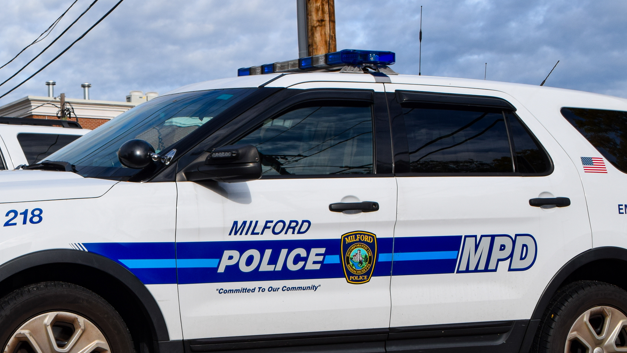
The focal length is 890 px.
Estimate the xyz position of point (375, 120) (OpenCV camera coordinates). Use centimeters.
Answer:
(34, -30, 489)

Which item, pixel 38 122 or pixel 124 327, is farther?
pixel 38 122

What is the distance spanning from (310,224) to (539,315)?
152 cm

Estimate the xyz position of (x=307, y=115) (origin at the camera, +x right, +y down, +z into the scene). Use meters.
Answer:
(-0.04, -0.32, 4.74)

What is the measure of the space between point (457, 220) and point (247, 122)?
4.14 feet

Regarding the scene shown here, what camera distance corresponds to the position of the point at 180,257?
13.9 ft

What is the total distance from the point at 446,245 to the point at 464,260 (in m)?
0.14

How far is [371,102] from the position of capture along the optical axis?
4918 millimetres

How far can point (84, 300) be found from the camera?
4007 mm

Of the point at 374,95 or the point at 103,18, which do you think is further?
the point at 103,18

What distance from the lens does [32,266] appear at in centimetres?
392

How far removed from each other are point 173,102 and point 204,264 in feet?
4.07

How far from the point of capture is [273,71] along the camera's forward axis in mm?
5438

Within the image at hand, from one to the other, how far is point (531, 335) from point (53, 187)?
2.76 m

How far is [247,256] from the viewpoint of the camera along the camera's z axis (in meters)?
4.36

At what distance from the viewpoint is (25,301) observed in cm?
389

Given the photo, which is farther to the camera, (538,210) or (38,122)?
(38,122)

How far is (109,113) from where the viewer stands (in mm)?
40519

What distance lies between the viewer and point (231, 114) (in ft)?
15.0

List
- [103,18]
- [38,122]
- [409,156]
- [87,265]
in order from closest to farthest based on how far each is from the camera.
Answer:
[87,265]
[409,156]
[38,122]
[103,18]

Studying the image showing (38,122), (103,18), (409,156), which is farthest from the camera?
(103,18)

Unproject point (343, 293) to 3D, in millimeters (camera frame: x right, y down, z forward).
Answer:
(152, 598, 4558)

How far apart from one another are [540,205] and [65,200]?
2.64m
